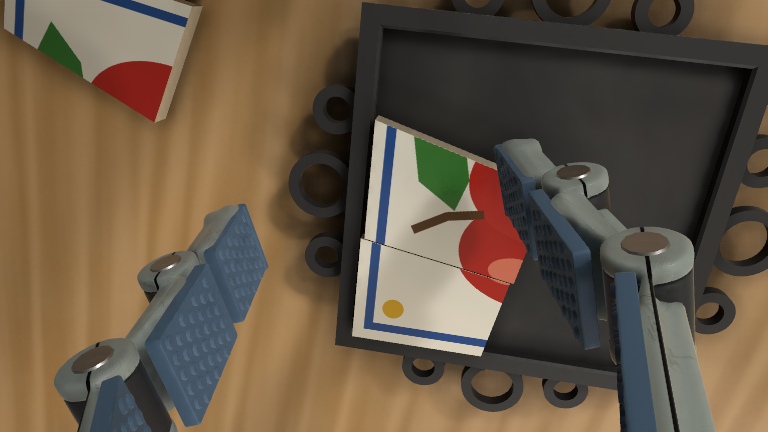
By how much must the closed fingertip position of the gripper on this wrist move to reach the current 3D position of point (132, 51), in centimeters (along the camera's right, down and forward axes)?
(-9.4, -6.8, 4.8)

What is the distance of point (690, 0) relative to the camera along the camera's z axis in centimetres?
18.3

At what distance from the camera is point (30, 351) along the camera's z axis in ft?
0.950

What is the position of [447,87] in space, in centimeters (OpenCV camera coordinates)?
(2.3, -4.6, 20.3)

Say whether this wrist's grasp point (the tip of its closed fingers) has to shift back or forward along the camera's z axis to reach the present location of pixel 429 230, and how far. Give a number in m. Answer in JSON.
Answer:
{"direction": "forward", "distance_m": 0.043}

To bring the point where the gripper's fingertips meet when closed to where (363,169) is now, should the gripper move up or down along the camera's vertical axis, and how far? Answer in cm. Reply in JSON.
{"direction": "up", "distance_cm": 2.2}

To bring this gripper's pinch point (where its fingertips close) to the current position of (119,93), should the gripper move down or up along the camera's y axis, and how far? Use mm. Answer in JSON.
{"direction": "up", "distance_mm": 53}

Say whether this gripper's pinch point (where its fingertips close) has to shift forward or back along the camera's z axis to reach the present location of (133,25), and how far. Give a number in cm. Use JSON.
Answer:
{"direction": "forward", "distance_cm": 4.5}

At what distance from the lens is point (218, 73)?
22.7cm

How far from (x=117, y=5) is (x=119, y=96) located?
1.34 inches

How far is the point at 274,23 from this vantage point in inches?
8.54

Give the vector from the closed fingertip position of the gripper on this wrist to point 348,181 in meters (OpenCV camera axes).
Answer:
(-0.011, -0.018, 0.045)

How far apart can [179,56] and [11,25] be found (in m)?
0.067

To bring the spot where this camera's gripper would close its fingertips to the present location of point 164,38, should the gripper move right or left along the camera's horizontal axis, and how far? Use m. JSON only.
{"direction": "left", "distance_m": 0.080}

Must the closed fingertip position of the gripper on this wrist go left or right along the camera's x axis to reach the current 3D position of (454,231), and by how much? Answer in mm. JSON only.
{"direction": "right", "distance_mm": 29}

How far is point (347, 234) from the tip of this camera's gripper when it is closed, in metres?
0.054

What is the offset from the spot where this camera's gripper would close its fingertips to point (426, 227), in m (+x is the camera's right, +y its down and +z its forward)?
(0.018, -0.001, 0.043)

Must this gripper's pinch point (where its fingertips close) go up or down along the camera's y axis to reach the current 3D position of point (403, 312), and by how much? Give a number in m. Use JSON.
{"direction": "down", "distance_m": 0.033}

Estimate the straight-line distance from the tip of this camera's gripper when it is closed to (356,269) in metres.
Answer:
0.060

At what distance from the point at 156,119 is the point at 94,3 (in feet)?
0.153
